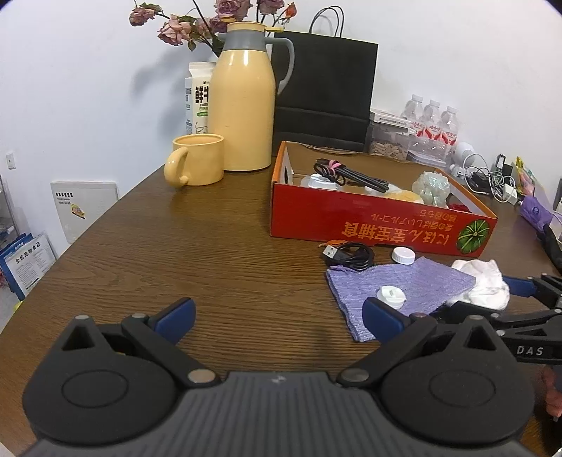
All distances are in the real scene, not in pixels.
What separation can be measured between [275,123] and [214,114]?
187mm

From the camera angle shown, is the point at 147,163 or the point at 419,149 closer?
the point at 419,149

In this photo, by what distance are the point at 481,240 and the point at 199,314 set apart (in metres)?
0.382

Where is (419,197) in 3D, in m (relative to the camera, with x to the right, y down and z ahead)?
(0.196, -0.053, 0.327)

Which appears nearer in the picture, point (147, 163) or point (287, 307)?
point (287, 307)

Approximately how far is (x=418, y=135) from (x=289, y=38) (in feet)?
1.447

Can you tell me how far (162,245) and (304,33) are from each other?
0.569 m

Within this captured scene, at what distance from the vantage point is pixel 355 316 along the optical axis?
212 millimetres

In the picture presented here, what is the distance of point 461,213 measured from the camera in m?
0.282

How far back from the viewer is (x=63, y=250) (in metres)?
1.040

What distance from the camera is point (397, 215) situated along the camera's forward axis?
291mm

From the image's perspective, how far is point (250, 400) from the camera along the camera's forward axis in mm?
50

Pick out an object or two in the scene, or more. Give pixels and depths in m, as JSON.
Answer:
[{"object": "yellow mug", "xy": [198, 160], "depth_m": 0.420}, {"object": "black paper bag", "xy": [323, 91], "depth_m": 0.558}, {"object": "yellow thermos", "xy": [242, 98], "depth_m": 0.443}]

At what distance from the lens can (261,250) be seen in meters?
0.299

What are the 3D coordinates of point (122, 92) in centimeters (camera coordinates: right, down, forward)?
(-51.7, -46.8, 65.7)

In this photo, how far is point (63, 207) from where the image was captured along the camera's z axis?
88.7 centimetres

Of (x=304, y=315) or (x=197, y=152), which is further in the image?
(x=197, y=152)

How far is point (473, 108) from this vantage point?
60.5 centimetres
